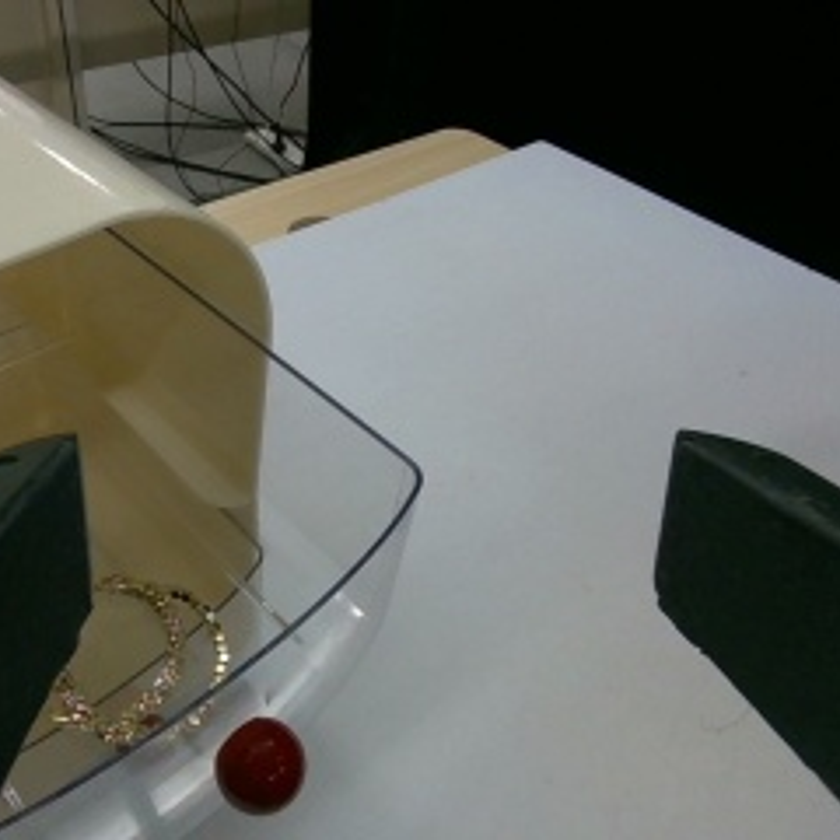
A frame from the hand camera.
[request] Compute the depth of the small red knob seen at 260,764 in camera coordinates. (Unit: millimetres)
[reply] 138mm
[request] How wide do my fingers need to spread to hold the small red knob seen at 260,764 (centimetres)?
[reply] 1.6cm
